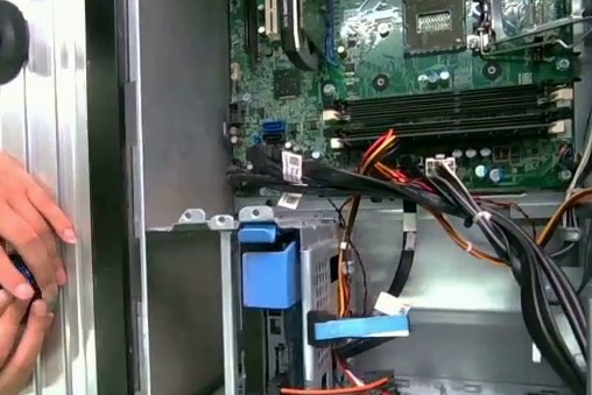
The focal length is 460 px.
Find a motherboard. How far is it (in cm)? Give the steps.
Position in the image: (363, 37)
Endpoints: (231, 64), (577, 64)
Span in the image = 577 - 231 = 346 px
Actual span ≈ 24.2 cm
Distance from the camera = focal length * actual span / span in the image = 460 * 24.2 / 346 = 32.2 cm
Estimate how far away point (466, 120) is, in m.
0.311
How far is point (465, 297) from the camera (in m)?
0.337
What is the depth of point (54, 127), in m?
0.449
